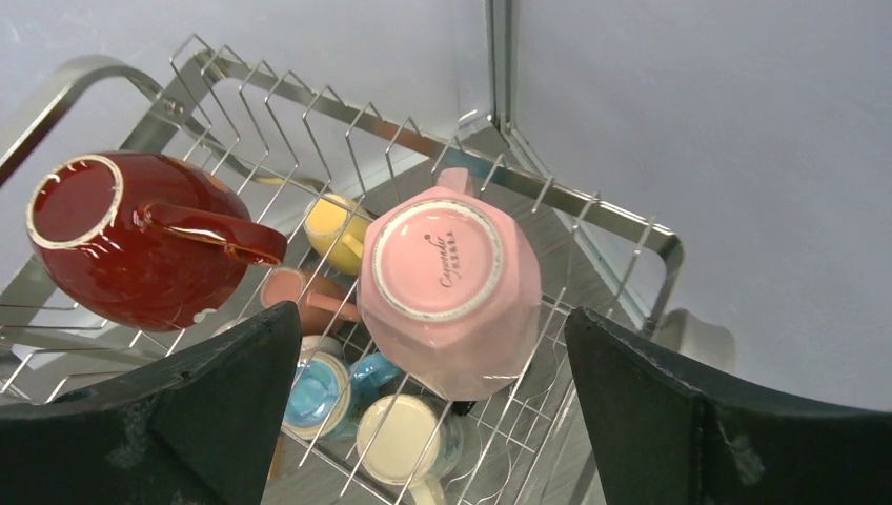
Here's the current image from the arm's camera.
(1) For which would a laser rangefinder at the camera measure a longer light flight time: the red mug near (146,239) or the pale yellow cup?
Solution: the pale yellow cup
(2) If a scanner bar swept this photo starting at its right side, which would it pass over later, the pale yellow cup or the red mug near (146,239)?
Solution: the red mug
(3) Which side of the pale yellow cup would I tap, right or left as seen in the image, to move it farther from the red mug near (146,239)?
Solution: left
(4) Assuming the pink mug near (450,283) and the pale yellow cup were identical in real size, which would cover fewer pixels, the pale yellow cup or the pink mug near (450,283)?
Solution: the pale yellow cup
